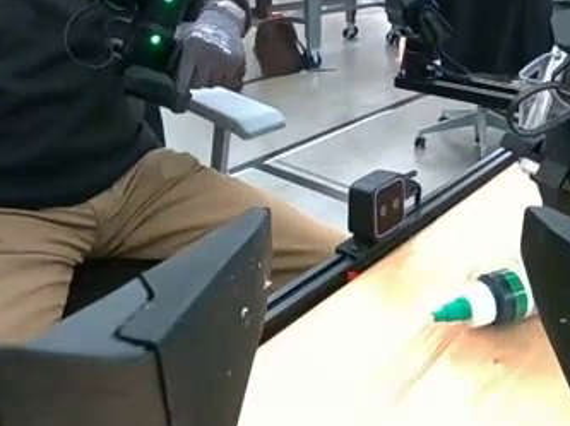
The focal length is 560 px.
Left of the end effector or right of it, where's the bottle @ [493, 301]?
right
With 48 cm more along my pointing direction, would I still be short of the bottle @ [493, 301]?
no
